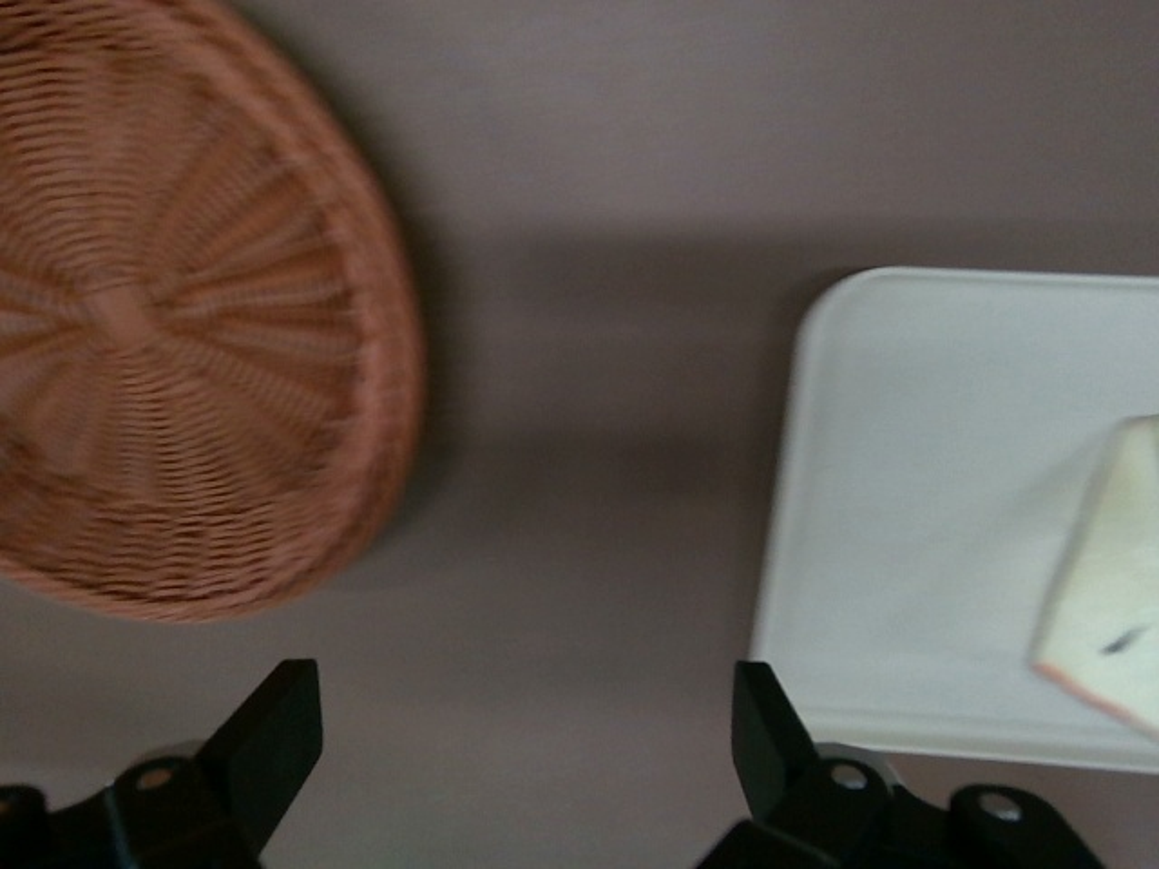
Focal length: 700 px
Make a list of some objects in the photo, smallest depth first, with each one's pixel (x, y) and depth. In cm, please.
white plastic tray: [948, 431], 32.5 cm
brown wicker basket: [210, 366], 33.4 cm
white bread slice: [1098, 636], 35.4 cm

